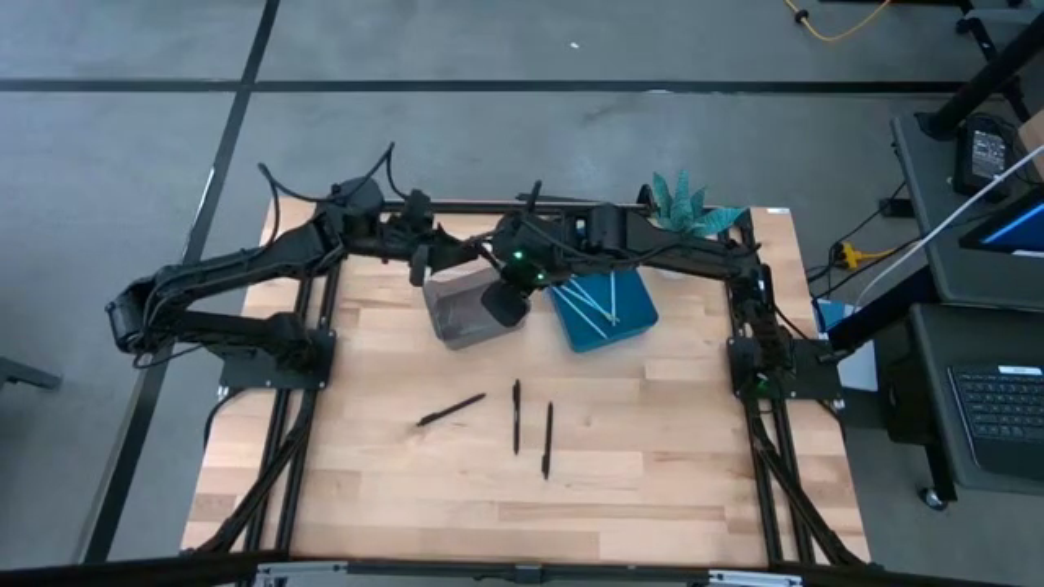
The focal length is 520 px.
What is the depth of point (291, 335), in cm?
89.5
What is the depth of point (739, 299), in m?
0.69
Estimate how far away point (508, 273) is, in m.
0.77
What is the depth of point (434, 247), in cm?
77.5
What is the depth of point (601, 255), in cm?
60.9
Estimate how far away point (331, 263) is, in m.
0.76
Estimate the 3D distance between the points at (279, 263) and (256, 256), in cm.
3.1
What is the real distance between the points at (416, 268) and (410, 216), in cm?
8.9
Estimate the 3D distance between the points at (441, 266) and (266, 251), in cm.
24.7
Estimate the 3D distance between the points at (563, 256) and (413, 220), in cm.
26.5
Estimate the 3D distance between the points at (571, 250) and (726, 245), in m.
0.20
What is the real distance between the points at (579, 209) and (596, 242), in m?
0.06
